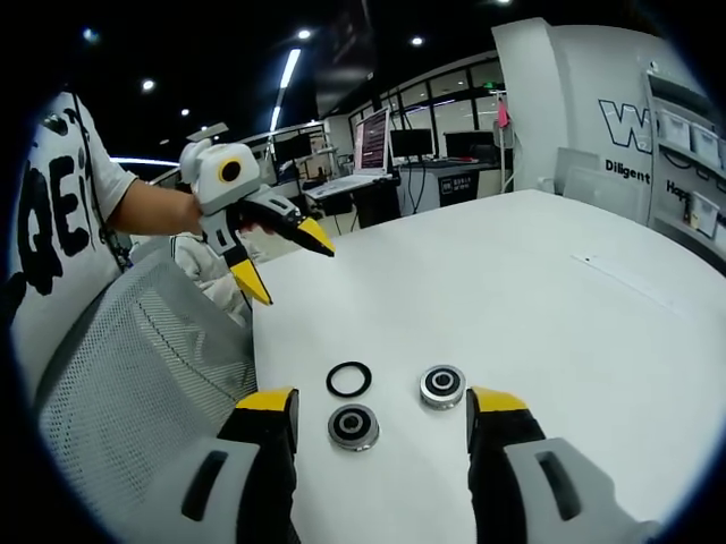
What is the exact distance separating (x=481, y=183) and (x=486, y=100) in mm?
1819

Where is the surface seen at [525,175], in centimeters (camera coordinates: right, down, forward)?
(152.5, -103.6, 189.3)

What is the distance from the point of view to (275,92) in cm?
295.9

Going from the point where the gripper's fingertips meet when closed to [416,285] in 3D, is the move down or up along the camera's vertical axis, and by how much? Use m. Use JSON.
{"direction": "up", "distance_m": 0.052}

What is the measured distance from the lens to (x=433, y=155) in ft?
9.812

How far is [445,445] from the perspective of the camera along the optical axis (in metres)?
0.154

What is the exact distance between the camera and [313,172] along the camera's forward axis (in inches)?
160.65

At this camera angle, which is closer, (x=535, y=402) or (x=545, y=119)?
(x=535, y=402)

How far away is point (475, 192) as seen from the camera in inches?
83.30

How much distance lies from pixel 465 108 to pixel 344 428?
4.156 m

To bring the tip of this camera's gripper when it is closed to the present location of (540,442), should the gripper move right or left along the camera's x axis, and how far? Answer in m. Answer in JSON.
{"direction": "right", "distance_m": 0.049}

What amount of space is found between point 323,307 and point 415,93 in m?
4.739

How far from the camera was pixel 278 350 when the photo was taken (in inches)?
11.21

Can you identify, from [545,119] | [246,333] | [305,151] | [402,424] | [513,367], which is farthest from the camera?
[305,151]

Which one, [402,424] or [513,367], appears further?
[513,367]

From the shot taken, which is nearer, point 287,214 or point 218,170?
point 218,170

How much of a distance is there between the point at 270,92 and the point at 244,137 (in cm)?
160.1

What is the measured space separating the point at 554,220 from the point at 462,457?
0.663 m

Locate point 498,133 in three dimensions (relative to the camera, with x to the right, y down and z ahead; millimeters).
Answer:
(1259, -1463, 1854)

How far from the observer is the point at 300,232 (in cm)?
23.8

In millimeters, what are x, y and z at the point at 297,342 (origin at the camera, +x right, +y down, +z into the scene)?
(-98, 84, 295)

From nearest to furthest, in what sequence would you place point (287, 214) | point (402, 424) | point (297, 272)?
point (402, 424) < point (287, 214) < point (297, 272)

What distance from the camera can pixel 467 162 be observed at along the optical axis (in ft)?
6.539

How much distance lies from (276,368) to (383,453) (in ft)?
0.535

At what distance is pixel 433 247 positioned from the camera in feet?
1.558

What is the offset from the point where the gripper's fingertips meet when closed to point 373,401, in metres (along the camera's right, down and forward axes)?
(-0.004, 0.055, 0.081)

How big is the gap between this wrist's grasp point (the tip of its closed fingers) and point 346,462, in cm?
9.7
